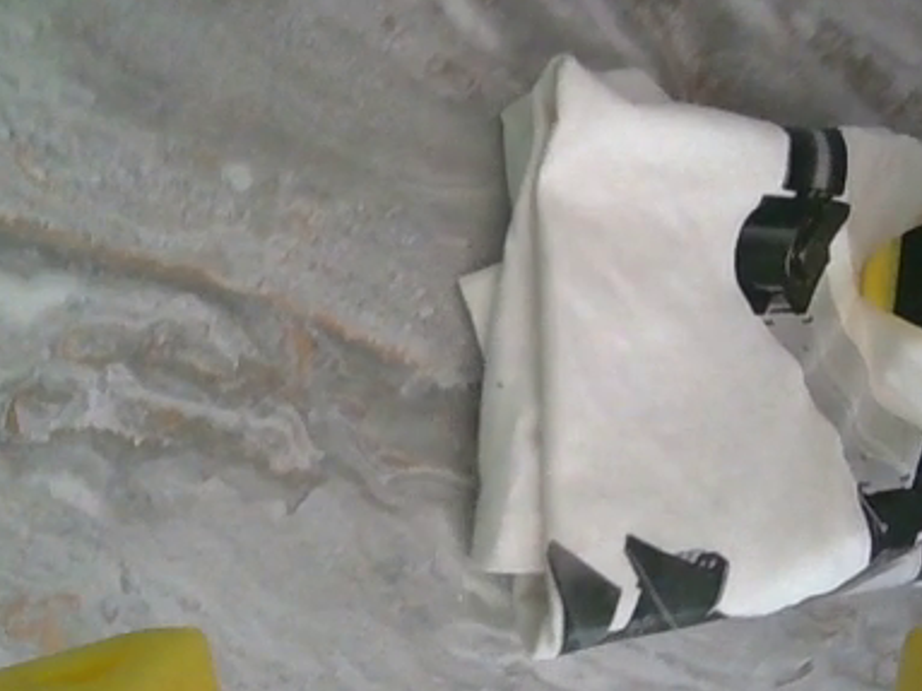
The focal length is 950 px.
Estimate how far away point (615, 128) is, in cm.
35.6
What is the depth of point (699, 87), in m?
0.430
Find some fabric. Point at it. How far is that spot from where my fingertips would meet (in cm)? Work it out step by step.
Where the fingertips would meet: pixel (554, 681), depth ≈ 9.3 cm
Fabric: pixel (718, 439), depth ≈ 37.8 cm
Ahead = object depth − fingertip depth = 37.8 − 9.3 = 28.5 cm
Right of the fingertips ≈ 6.9 cm
Down from the fingertips ≈ 1.0 cm
Distance = √(ahead² + right² + down²) = √(28.5² + 6.9² + 1.0²) = 29.3 cm
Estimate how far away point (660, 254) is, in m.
0.371
